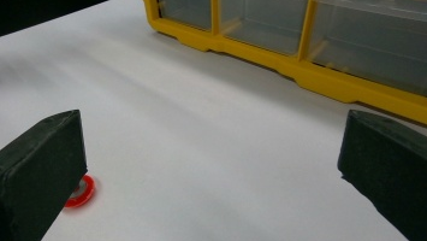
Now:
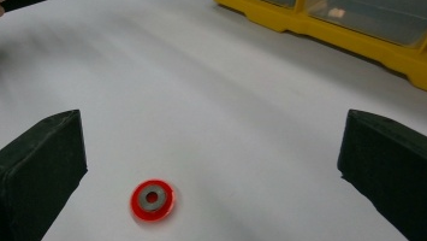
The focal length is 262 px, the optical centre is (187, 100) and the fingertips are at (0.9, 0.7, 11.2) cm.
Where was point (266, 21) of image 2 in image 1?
[193, 43]
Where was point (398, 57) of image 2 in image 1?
[285, 65]
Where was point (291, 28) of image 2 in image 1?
[212, 47]
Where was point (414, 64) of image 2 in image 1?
[296, 70]
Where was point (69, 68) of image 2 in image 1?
[18, 93]
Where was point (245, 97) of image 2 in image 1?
[168, 106]
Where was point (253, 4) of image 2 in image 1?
[182, 29]
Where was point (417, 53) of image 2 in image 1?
[297, 61]
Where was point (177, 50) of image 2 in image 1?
[116, 71]
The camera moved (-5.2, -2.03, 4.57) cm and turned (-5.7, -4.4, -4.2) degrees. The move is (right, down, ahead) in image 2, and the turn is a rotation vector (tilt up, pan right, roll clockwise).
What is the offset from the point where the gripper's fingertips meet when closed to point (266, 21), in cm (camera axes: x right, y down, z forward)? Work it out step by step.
Match in image 1: (193, 43)
Lens distortion: small
With the camera's turn undone = (193, 43) rotated by (5.7, 4.4, 4.2) degrees = (219, 16)
Disparity in x = 219 − 266 = -47 px
Pixels from centre = 219 − 187 = 32 px
Depth = (focal length × move right − pixels from centre × move ahead) / disparity = (262 × (-5.2) − 32 × 4.57) / (-47) = (-1362.4 − 146.24) / (-47) = -1508.64 / (-47) = 32.1 cm
Right of the camera = (x − centre x) × depth / focal length = (266 − 187) × 32.1 / 262 = 9.7 cm
Down from the camera = (y − centre y) × depth / focal length = (21 − 100) × 32.1 / 262 = -9.7 cm
From the fingertips = (right, down, depth) − fingertips = (9.7, -9.7, 32.1) − (0.9, 0.7, 11.2) = (8.8, -10.4, 20.9) cm
Between the fingers? no
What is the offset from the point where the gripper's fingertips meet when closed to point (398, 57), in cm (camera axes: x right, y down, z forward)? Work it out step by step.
Match in image 1: (285, 65)
Lens distortion: small
With the camera's turn undone = (285, 65) rotated by (5.7, 4.4, 4.2) degrees = (314, 45)
Disparity in x = 314 − 398 = -84 px
Pixels from centre = 314 − 187 = 127 px
Depth = (focal length × move right − pixels from centre × move ahead) / disparity = (262 × (-5.2) − 127 × 4.57) / (-84) = (-1362.4 − 580.39) / (-84) = -1942.79 / (-84) = 23.1 cm
Right of the camera ≈ 18.8 cm
Down from the camera ≈ -3.9 cm
From the fingertips = (right, down, depth) − fingertips = (18.8, -3.9, 23.1) − (0.9, 0.7, 11.2) = (17.9, -4.6, 11.9) cm
Between the fingers? no
